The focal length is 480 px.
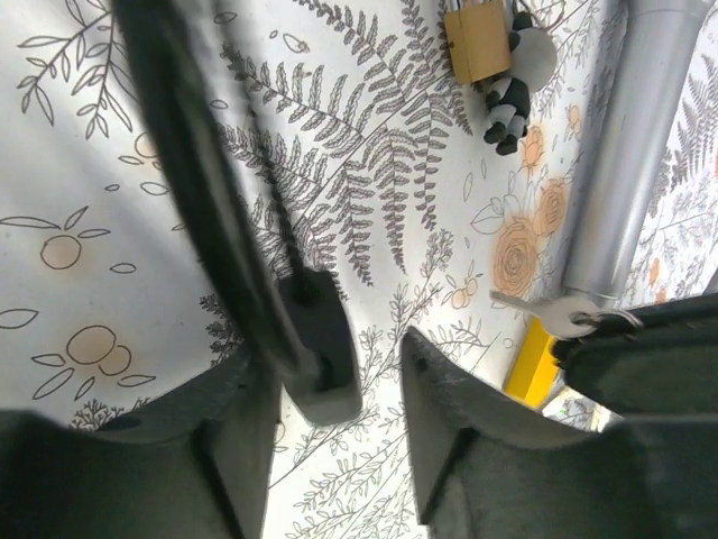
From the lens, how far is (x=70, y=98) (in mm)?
107

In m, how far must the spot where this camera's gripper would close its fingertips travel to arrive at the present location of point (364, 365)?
0.039

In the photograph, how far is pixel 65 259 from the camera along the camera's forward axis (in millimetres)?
111

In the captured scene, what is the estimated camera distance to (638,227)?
10.48 inches

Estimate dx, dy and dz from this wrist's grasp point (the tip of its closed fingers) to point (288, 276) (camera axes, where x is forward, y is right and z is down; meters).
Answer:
(0.004, -0.016, -0.018)

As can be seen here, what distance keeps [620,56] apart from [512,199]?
4.46 inches

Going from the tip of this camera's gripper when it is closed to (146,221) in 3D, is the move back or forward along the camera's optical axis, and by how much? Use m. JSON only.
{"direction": "back", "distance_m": 0.027}

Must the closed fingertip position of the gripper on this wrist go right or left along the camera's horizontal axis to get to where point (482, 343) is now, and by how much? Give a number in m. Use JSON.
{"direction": "right", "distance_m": 0.067}

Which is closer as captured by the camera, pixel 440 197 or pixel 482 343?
pixel 440 197

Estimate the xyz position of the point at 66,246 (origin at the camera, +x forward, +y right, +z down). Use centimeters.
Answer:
(11.1, -6.9, -0.5)

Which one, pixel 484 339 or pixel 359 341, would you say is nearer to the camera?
pixel 359 341

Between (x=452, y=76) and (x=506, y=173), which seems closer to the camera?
(x=452, y=76)

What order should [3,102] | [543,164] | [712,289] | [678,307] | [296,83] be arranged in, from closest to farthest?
1. [3,102]
2. [678,307]
3. [296,83]
4. [543,164]
5. [712,289]

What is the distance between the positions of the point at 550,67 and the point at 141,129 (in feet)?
0.567

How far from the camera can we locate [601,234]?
26.3 cm

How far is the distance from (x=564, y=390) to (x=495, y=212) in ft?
0.487

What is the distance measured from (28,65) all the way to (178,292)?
0.062 metres

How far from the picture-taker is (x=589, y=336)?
0.126 metres

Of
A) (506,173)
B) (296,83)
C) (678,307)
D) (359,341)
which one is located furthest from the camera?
(506,173)

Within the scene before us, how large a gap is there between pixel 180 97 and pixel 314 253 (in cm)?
6.3

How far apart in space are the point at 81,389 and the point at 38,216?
4.3 cm

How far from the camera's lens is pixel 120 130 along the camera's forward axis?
0.378 ft

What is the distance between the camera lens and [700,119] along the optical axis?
411mm

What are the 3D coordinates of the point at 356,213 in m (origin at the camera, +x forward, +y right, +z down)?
(0.170, -0.001, -0.019)

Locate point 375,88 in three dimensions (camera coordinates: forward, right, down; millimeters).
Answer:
(167, 6, -63)

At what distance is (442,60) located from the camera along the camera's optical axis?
0.188m

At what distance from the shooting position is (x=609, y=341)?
121mm
